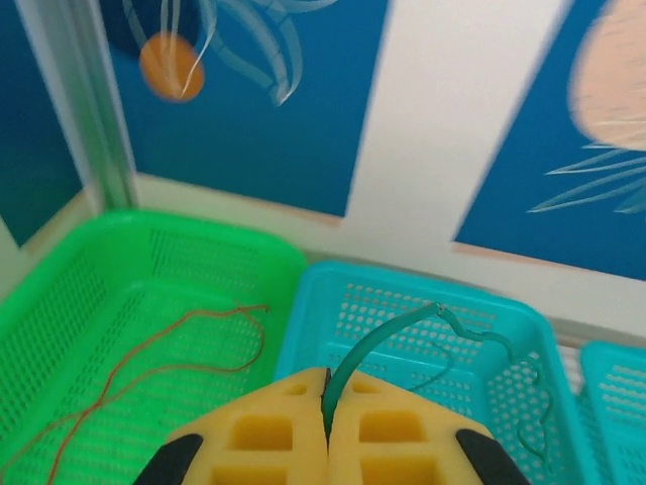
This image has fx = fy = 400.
checking depth order, the teal basket at pixel (405,278) or the surface at (302,320) nearer the camera? Tell me briefly.
=> The surface at (302,320) is the nearer one.
Seen from the camera, which is farther off, the surface at (268,59) or the green basket at pixel (121,227)? Tell me briefly.
=> The green basket at pixel (121,227), it's more distant.
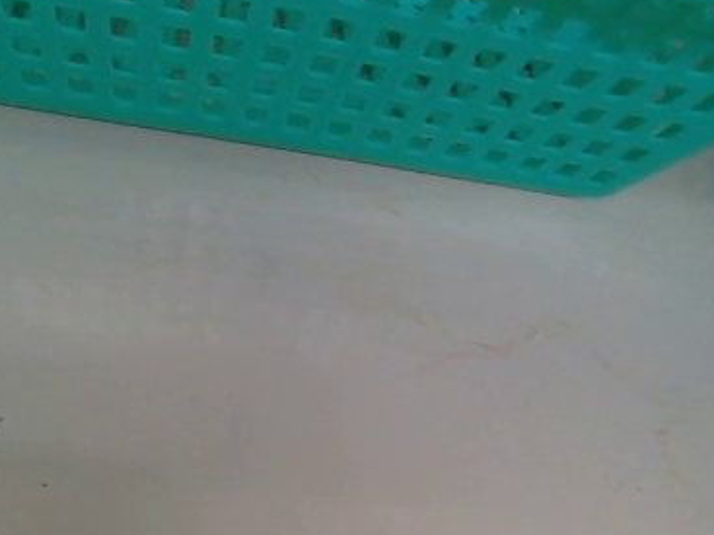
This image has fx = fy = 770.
checking depth order, the surface at (316,296) or the surface at (275,487) nearer the camera? Tell me briefly.
=> The surface at (275,487) is the nearer one.
Seen from the camera, which is farther off, the surface at (286,61) or the surface at (528,390)? Tell me briefly.
=> The surface at (528,390), it's more distant.
